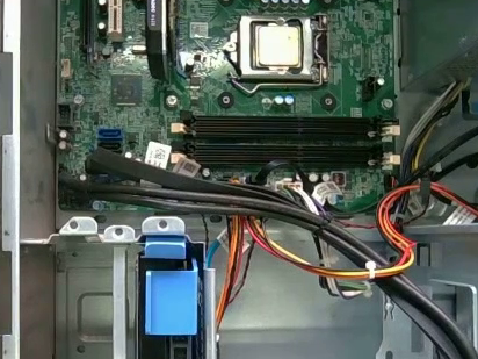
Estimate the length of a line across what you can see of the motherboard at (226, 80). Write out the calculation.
Actual span ≈ 24.4 cm
Edge pixels: (58, 80), (395, 80)
Apparent span = 395 - 58 = 337 px
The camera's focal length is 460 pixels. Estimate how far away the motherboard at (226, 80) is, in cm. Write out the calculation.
Distance from the camera = focal length × actual span / apparent span = 460 × 24.4 / 337 = 33.3 cm
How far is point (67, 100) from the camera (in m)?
0.324
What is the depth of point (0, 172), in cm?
17.3
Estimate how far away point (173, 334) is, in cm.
18.5
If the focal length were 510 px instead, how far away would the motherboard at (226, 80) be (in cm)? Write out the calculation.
Distance from the camera = focal length × actual span / apparent span = 510 × 24.4 / 337 = 36.9 cm
